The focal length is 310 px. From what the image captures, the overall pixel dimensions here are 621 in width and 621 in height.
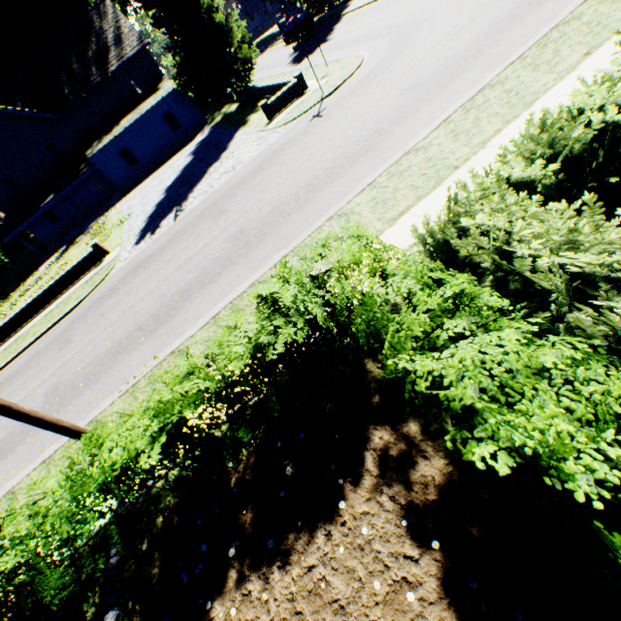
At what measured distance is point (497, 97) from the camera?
7.72 meters

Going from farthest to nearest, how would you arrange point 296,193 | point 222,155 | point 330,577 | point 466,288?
point 222,155
point 296,193
point 330,577
point 466,288

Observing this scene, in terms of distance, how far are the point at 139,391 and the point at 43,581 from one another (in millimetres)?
3711

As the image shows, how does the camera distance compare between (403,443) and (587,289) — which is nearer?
(587,289)

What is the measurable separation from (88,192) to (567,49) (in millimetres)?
37849

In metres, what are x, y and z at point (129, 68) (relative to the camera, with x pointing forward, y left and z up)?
(28.47, 16.59, 22.20)

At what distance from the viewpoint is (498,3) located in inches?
459

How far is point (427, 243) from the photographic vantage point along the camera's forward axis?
4551 mm

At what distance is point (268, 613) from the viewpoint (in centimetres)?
369

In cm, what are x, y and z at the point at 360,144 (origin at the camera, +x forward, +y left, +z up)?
(1020, -164, 547)

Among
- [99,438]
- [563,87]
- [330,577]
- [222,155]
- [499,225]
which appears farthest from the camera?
[222,155]

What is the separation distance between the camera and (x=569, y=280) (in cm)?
325

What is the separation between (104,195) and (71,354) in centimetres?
2781

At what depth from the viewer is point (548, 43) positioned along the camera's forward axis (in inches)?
317

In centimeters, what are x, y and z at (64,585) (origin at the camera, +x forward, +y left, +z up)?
(463, 367, -410)

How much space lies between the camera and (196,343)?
25.3ft

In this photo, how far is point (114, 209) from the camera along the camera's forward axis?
25.7m

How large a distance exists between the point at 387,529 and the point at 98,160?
33.8 m

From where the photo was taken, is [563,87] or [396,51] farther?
[396,51]

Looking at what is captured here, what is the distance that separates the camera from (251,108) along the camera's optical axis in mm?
23000

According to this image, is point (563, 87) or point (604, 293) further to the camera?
point (563, 87)

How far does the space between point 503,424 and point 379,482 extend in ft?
7.55

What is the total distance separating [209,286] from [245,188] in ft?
18.6
